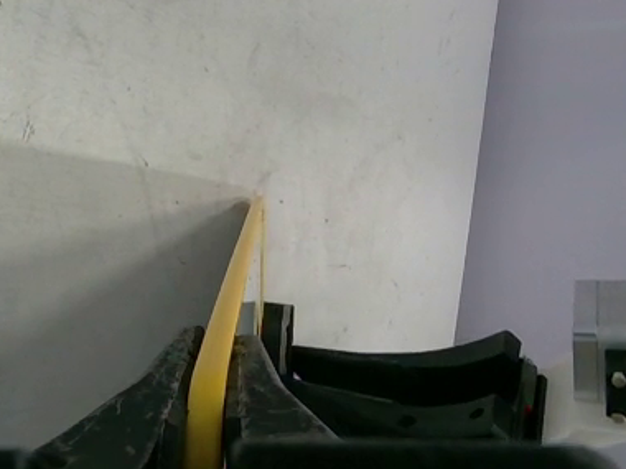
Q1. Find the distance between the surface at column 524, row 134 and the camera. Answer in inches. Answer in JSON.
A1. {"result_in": 32.7}

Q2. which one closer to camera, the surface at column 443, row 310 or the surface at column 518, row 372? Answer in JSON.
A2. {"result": "surface at column 518, row 372"}

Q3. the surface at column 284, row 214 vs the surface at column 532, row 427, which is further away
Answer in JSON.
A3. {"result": "surface at column 284, row 214"}

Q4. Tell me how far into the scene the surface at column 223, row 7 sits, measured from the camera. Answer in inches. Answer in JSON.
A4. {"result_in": 13.2}

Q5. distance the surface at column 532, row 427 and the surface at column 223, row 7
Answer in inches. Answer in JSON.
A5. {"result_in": 10.0}

